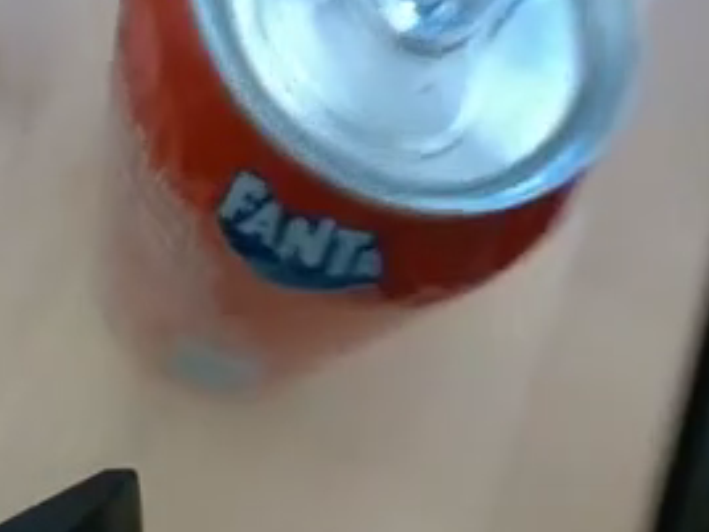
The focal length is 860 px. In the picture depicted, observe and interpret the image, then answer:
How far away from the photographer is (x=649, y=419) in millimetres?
248

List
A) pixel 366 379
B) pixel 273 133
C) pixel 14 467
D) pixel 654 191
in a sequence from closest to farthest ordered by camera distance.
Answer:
pixel 273 133 < pixel 14 467 < pixel 366 379 < pixel 654 191

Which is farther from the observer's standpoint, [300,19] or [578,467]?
[578,467]

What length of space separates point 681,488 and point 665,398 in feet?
0.087

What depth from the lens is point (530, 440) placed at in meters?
0.233

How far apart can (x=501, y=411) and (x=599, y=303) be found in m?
0.046

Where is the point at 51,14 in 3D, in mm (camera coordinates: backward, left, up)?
(-214, 74, 61)

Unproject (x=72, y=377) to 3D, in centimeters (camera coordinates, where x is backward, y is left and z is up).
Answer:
(-19.7, 6.6, -2.6)

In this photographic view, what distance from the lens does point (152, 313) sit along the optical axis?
206 millimetres

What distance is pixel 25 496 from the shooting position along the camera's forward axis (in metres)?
0.188

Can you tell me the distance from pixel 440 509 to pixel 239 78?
0.146 meters

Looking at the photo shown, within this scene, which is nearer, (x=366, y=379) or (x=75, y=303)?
(x=75, y=303)

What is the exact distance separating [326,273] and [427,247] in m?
0.014

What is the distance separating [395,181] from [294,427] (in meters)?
0.114

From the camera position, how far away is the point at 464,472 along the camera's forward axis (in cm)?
22.5

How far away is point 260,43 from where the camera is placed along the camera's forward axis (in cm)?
11.1

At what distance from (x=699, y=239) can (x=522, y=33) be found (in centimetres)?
16.6

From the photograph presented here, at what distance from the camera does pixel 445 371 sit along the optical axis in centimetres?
22.9

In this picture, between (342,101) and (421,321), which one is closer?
(342,101)

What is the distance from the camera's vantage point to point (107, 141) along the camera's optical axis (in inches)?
8.35

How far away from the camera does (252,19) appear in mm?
111

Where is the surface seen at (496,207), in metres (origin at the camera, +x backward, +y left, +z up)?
(-0.117, -0.019, 0.008)

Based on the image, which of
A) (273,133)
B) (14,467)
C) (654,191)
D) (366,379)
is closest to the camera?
(273,133)
